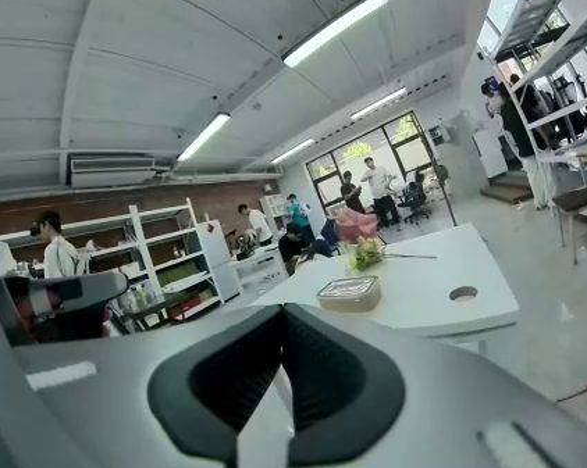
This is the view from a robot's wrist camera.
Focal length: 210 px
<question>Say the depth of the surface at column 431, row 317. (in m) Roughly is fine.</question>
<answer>0.36 m</answer>
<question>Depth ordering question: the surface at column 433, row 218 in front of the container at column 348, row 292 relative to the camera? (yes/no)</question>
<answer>no</answer>
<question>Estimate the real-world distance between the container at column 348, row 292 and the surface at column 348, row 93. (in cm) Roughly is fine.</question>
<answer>401 cm</answer>
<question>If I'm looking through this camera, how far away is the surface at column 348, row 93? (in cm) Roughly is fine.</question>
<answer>332 cm</answer>
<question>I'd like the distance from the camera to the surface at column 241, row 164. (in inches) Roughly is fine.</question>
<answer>192 in</answer>
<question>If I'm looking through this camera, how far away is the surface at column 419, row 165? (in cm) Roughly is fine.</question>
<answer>434 cm</answer>
